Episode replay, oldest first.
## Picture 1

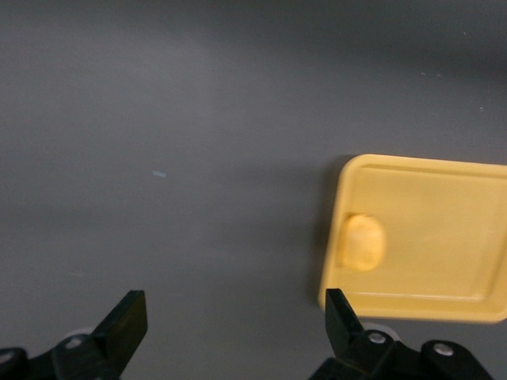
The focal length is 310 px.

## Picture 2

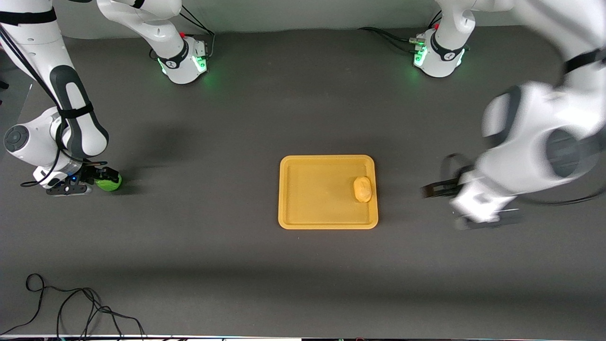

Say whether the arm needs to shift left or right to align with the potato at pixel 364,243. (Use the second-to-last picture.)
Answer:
right
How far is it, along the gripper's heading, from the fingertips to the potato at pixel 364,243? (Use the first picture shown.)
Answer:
11.0 inches
